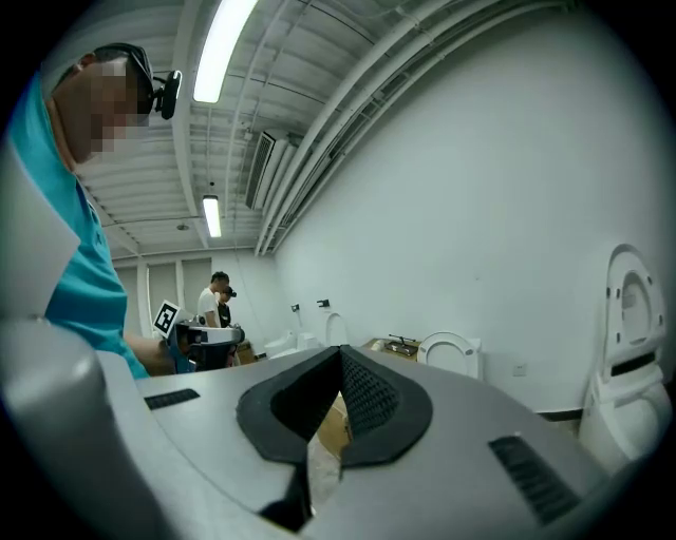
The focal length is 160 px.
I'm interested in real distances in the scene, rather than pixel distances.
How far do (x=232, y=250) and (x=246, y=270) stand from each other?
635 mm

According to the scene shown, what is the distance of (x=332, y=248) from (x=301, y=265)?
952 millimetres

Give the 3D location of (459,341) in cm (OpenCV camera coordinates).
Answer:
(63.2, 38.0, 68.1)

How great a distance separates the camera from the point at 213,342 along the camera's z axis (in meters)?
0.222

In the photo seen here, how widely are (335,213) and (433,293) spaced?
1340 millimetres

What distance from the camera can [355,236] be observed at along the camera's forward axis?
5.182ft

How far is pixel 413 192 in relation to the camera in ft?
3.404

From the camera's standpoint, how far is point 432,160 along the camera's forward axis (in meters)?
0.877

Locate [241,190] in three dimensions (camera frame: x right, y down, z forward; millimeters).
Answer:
(-1473, -1183, 2036)

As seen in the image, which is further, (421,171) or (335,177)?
(335,177)

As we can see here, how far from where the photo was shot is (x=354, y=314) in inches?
67.10

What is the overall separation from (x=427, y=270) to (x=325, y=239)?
1.315m

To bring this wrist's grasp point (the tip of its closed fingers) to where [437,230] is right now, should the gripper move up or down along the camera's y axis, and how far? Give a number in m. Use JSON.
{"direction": "up", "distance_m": 0.307}

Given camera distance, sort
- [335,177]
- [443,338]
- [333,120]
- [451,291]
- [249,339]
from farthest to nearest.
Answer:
[249,339] > [335,177] > [333,120] > [451,291] > [443,338]

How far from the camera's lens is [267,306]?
360.9 centimetres

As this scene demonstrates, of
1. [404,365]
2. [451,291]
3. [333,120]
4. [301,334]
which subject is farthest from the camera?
[301,334]

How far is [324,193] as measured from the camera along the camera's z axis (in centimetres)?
193.8

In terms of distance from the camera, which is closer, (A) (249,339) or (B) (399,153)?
(B) (399,153)

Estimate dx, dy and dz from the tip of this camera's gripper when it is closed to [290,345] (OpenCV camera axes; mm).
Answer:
(-907, 1387, 2664)

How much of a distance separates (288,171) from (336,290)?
58.29 inches

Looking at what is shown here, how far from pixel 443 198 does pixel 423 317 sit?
33.12 inches

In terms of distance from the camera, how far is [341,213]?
1709mm

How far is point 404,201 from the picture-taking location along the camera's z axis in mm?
1110

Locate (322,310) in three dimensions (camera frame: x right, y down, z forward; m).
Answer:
(-0.246, 0.605, 2.268)

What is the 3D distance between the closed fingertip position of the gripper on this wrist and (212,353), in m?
0.295

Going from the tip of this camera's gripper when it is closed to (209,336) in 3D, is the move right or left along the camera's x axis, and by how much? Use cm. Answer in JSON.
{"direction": "left", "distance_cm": 21.9}
